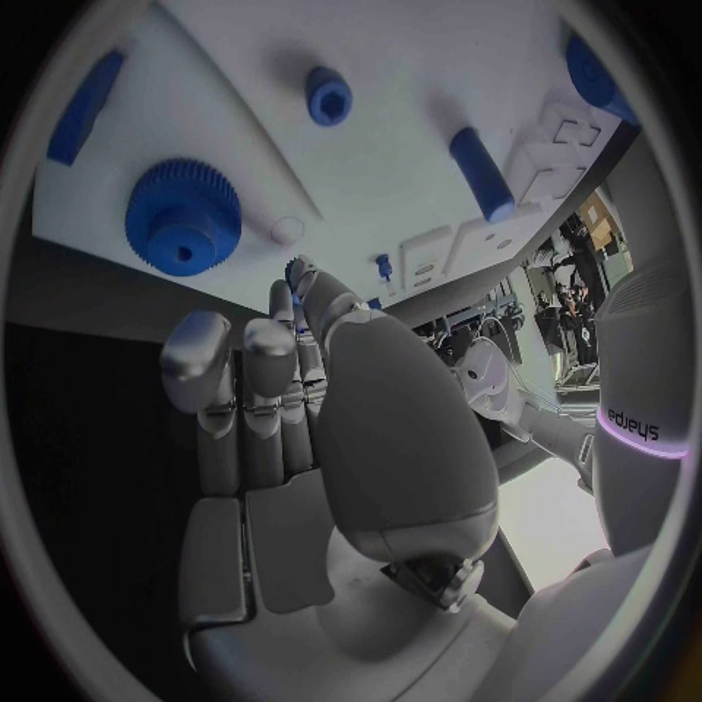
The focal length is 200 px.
Question: Distance of point column 439, row 185 from the lens, in metres? Tell me briefly.
Answer: The camera is 0.095 metres from point column 439, row 185.

Question: For point column 347, row 208 and point column 281, row 168, how much farther from the camera is the first, in metres? Tell me briefly.
Answer: Close to 0.025 metres.

Question: What's the distance to point column 388, row 272 from the camera position, in metres? Tell me briefly.
Answer: That's 0.183 metres.

Question: Checking: how far is point column 217, row 299 from my camera right now, in metres? Tell me briefly.
Answer: Roughly 0.155 metres from the viewpoint.

Question: Point column 388, row 272 and point column 281, row 168: distance, in metres? Tell me briefly.
Answer: About 0.129 metres.

